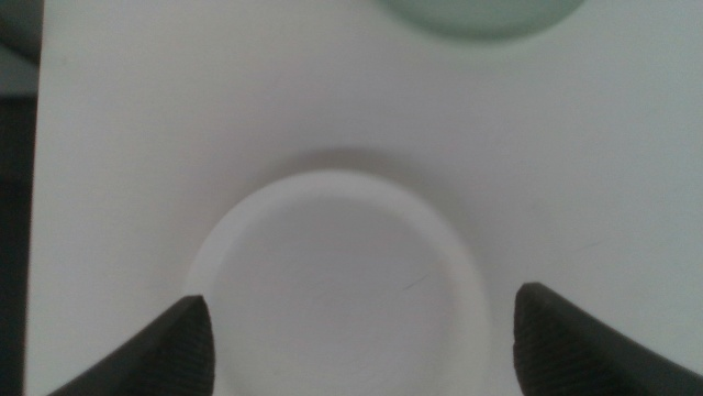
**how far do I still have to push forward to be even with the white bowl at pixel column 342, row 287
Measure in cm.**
Estimated 17.5cm.

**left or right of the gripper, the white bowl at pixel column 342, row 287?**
That's left.

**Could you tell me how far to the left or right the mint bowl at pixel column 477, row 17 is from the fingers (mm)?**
From here, 83mm to the right.

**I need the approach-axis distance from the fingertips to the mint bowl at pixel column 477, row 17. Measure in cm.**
I'd say 26.5cm.

